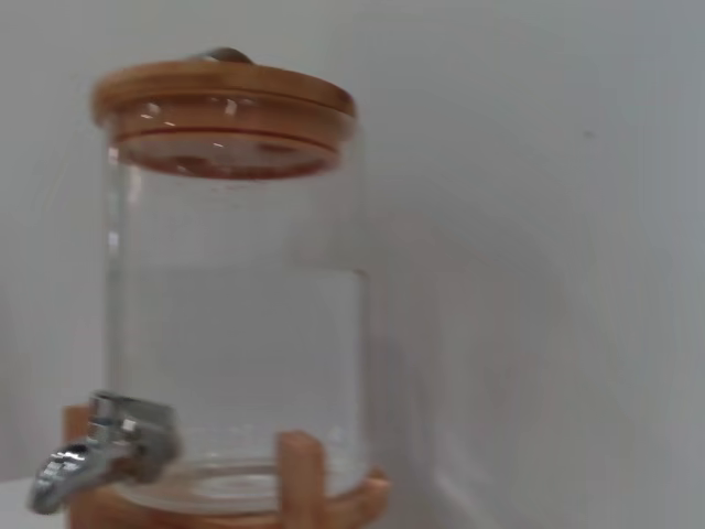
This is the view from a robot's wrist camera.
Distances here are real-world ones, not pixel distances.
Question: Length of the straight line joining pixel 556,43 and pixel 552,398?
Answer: 22.5 centimetres

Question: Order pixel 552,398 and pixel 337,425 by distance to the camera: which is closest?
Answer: pixel 337,425

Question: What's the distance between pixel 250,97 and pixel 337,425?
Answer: 17.7 centimetres

